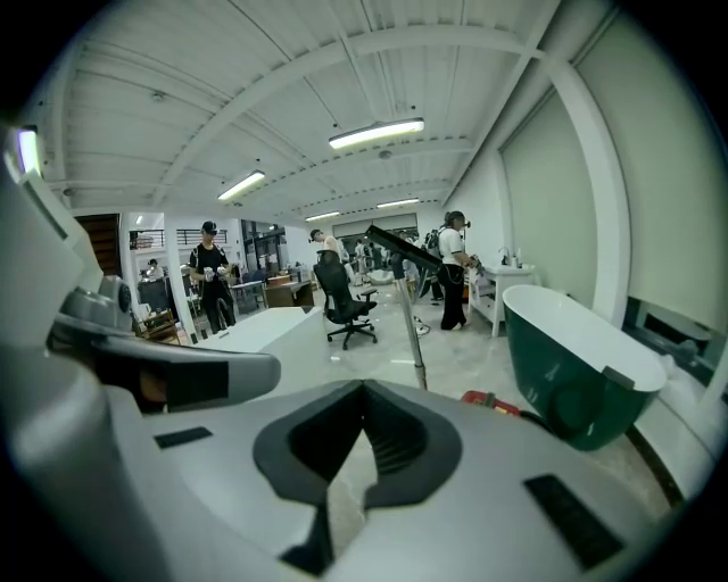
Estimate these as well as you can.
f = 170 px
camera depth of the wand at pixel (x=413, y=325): 587 mm
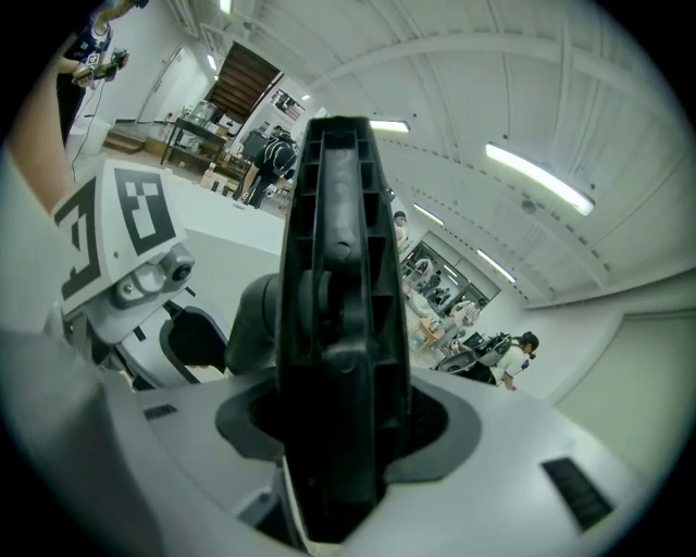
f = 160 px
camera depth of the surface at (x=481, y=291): 3935 mm
